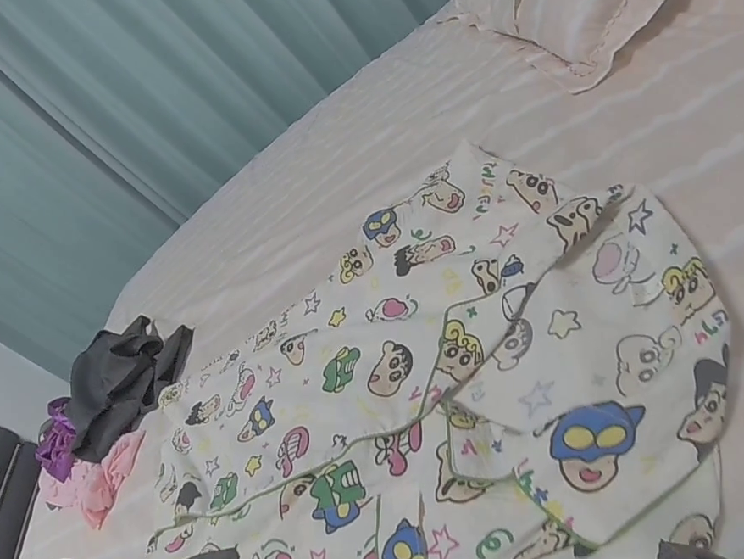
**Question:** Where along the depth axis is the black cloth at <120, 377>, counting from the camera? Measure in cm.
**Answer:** Its depth is about 66.2 cm.

